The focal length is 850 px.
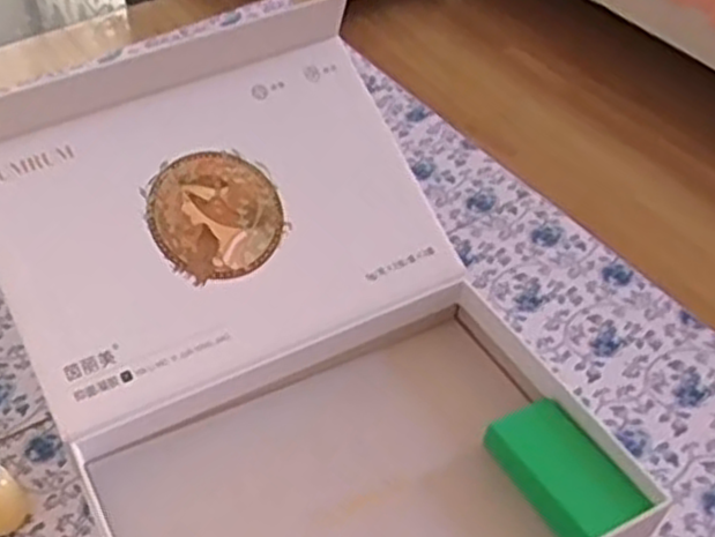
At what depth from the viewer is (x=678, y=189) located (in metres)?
1.72

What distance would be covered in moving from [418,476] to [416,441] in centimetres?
2.4

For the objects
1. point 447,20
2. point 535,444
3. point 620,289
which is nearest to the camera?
point 535,444

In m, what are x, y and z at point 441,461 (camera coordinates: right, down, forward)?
(0.051, 0.120, 0.531)

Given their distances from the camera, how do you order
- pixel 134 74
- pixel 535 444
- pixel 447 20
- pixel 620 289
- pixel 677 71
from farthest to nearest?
1. pixel 447 20
2. pixel 677 71
3. pixel 620 289
4. pixel 134 74
5. pixel 535 444

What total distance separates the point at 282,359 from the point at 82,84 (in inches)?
8.90

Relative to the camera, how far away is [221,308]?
537mm

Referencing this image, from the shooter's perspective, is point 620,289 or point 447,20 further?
point 447,20

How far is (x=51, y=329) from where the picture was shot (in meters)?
0.50

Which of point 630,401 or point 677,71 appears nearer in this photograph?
point 630,401

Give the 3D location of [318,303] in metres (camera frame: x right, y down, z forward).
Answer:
(-0.027, 0.023, 0.558)

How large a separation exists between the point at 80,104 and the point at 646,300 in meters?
0.42

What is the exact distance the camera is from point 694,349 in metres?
0.62

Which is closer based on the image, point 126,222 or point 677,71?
point 126,222

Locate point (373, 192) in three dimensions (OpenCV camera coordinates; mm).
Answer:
(9, -52, 600)

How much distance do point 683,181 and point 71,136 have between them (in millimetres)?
1427

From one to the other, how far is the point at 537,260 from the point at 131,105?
0.32 m

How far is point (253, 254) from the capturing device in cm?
55.6

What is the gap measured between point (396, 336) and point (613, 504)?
0.584 ft

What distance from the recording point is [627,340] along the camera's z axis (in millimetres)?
622

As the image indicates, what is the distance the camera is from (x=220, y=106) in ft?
1.94

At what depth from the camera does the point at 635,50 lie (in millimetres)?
1930

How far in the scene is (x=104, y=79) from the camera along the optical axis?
56.4 cm
